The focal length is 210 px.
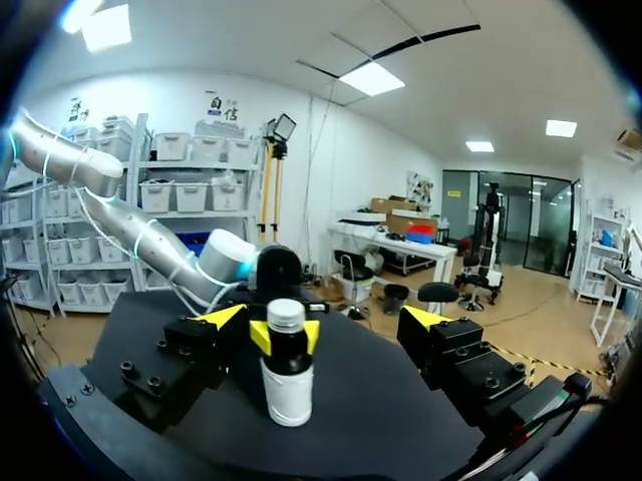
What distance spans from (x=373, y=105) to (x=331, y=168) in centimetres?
106.7

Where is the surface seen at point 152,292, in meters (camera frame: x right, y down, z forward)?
(-0.600, 0.168, 0.528)

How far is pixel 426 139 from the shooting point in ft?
10.305

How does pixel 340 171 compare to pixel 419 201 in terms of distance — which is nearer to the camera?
pixel 340 171

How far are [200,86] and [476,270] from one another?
3.922 m

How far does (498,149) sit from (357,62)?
2961mm

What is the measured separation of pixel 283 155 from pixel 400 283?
2.111 meters

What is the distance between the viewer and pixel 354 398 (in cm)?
29.6

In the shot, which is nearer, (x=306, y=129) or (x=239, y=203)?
(x=239, y=203)

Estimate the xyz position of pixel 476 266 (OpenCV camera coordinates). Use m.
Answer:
(1.858, 0.282, 2.141)

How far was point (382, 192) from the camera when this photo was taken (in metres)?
3.157

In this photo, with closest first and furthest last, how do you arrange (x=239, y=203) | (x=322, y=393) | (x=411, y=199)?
(x=322, y=393)
(x=239, y=203)
(x=411, y=199)

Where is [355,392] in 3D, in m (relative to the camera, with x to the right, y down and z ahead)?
(0.051, 0.270, 0.311)

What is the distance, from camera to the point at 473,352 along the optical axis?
0.059m

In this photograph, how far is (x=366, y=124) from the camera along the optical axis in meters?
2.696

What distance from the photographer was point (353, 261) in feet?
5.576

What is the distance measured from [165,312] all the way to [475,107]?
3.142 metres

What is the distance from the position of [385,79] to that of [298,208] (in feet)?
5.716

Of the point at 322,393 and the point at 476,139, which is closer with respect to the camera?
the point at 322,393

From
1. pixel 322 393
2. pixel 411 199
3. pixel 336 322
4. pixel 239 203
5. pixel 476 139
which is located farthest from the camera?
pixel 411 199

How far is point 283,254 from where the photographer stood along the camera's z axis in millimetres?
297

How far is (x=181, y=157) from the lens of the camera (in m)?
1.259

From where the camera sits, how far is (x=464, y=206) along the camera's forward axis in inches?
154.02
